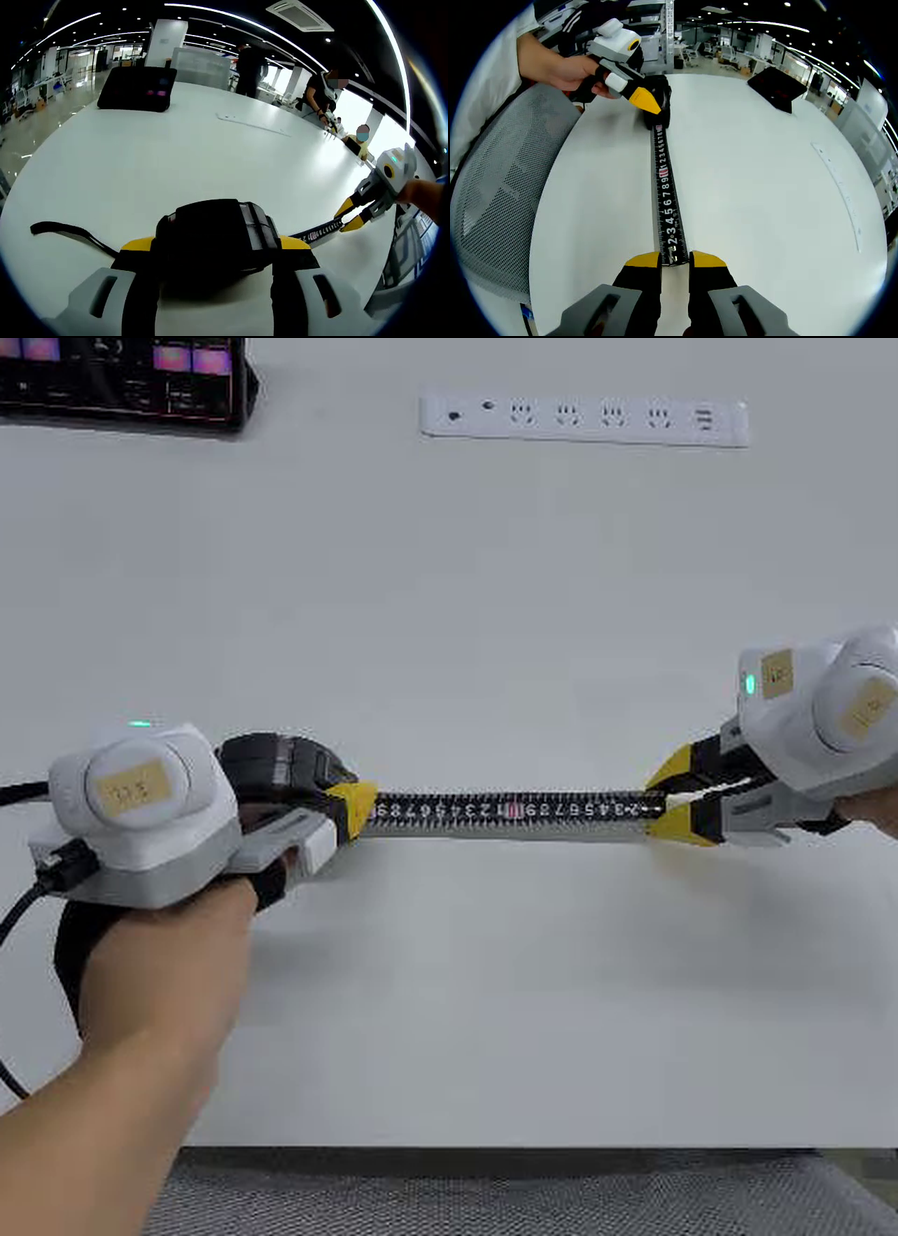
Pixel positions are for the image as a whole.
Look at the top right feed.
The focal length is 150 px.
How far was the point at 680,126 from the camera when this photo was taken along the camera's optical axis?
0.826 ft

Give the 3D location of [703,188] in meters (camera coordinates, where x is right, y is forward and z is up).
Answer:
(0.033, 0.176, -0.012)

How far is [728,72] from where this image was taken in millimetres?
2947

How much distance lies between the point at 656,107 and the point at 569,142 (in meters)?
0.19

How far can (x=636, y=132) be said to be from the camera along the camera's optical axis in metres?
0.24

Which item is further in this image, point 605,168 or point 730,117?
point 730,117

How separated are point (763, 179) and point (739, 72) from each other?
4.46 m

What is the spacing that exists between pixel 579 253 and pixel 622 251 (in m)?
0.06

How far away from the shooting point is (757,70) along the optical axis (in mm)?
3011

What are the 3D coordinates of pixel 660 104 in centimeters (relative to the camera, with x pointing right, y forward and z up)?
(-2.4, 21.3, 11.6)

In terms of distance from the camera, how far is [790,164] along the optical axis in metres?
0.20

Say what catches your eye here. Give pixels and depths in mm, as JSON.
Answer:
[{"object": "case", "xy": [657, 98], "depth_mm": 209}, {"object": "blade", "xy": [664, 203], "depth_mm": 147}]

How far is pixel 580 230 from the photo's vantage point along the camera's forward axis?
140 mm

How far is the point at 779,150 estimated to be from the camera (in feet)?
0.72

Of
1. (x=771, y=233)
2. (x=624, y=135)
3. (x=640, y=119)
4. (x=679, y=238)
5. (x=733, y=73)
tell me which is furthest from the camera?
(x=733, y=73)

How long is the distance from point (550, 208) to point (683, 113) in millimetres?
291

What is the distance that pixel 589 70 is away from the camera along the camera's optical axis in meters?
0.17

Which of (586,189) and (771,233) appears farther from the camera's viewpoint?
(586,189)
